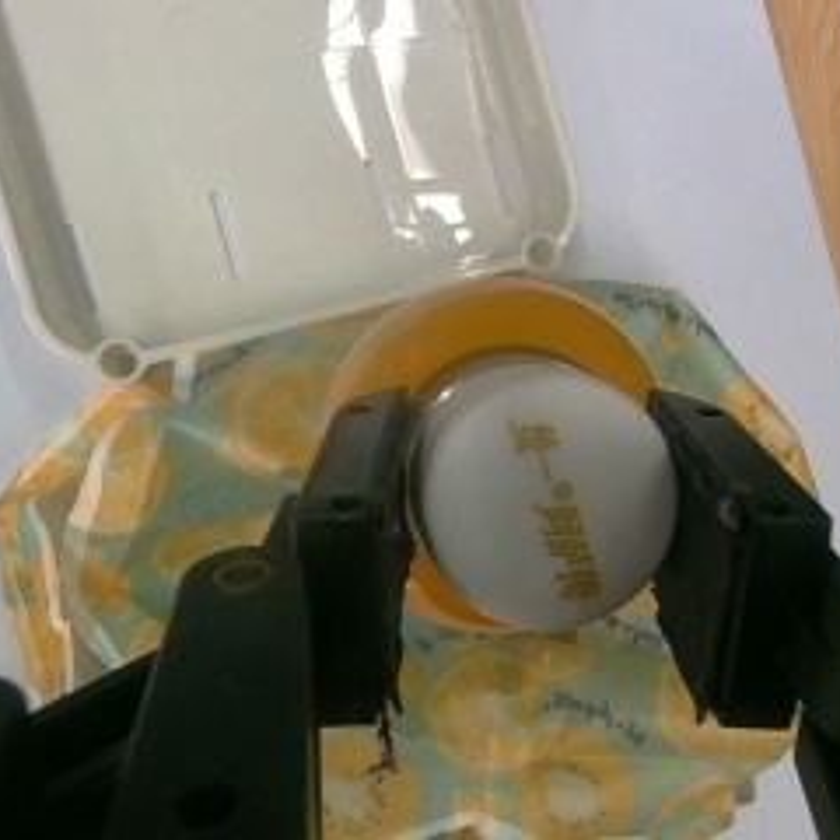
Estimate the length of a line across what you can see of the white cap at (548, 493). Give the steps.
Real size ≈ 3.1 cm
Endpoints: (418, 493), (673, 493)
Apparent size = 673 − 418 = 255 px
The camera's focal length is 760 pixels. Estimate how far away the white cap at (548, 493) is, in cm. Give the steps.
Depth = focal length × real size / apparent size = 760 × 3.1 / 255 = 9.2 cm
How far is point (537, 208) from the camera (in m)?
0.327
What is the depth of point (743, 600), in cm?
7.8
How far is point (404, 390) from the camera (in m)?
0.120
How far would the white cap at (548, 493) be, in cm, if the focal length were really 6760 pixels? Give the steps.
Depth = focal length × real size / apparent size = 6760 × 3.1 / 255 = 82.2 cm
